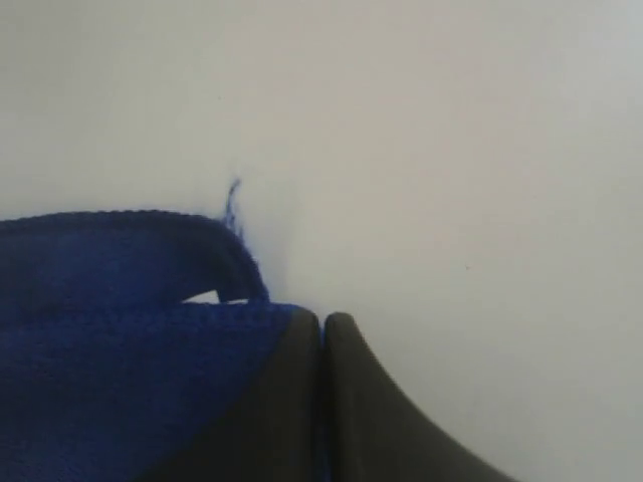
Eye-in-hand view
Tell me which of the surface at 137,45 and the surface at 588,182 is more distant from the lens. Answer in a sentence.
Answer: Of the two, the surface at 137,45 and the surface at 588,182, the farther is the surface at 137,45.
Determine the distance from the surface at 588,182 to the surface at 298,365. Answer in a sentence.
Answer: The 3D distance between the surface at 588,182 and the surface at 298,365 comes to 8.3 centimetres.
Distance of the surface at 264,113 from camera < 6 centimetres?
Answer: Nope.
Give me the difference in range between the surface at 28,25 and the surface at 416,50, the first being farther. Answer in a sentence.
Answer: From the viewpoint, the surface at 28,25 is farther than the surface at 416,50 by approximately 3.5 centimetres.
